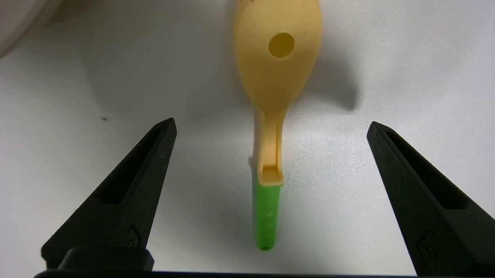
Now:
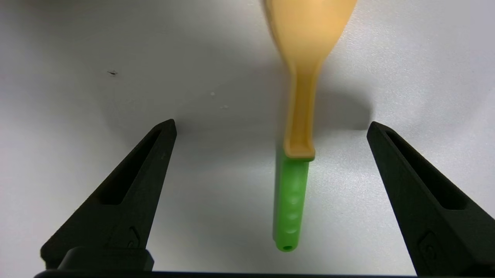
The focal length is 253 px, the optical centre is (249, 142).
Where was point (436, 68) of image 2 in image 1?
[377, 109]
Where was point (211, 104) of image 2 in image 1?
[196, 143]
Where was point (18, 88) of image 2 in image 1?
[41, 138]
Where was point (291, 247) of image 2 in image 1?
[269, 247]
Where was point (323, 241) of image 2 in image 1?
[296, 241]
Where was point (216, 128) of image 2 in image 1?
[202, 161]
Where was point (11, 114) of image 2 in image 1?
[36, 156]
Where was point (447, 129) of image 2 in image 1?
hidden
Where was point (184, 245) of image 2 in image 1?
[181, 248]
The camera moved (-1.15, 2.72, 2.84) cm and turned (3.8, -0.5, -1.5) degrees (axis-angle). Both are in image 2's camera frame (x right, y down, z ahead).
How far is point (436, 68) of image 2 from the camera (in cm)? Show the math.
In image 1: (377, 109)
Lens distortion: small
Corrected for the turn = (377, 109) rotated by (-3.8, 0.5, 1.5) degrees = (380, 129)
Shift in y = 129 - 68 = 61 px
Pixels from centre = 129 - 142 = -13 px
Depth = (focal length × move down - pixels from centre × move ahead) / shift = (253 × 2.72 - (-13) × 2.84) / 61 = (688.16 - (-36.92)) / 61 = 725.08 / 61 = 11.9 cm
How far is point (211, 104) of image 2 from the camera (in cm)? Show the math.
In image 1: (196, 143)
Lens distortion: small
Corrected for the turn = (196, 143) rotated by (-3.8, 0.5, 1.5) degrees = (198, 158)
Shift in y = 158 - 104 = 54 px
Pixels from centre = 158 - 142 = 16 px
Depth = (focal length × move down - pixels from centre × move ahead) / shift = (253 × 2.72 - 16 × 2.84) / 54 = (688.16 - 45.44) / 54 = 642.72 / 54 = 11.9 cm
